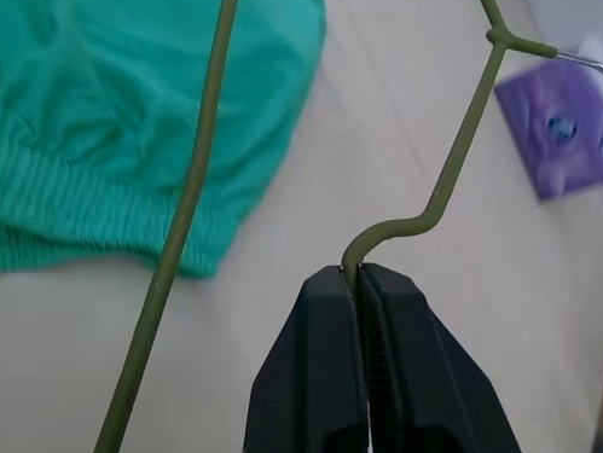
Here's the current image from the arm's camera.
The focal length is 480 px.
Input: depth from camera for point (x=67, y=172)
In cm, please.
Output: roughly 14cm
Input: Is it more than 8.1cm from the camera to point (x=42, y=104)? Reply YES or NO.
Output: YES
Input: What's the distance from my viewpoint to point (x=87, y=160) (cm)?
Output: roughly 14cm
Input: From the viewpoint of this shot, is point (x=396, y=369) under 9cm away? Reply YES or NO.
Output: YES
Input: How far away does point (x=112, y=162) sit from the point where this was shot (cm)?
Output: roughly 15cm
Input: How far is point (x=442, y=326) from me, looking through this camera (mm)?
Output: roughly 76mm
